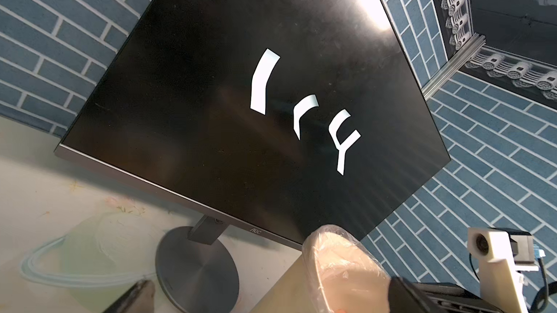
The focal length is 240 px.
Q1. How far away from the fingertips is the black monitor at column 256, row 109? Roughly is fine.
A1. Looks like 24 cm.

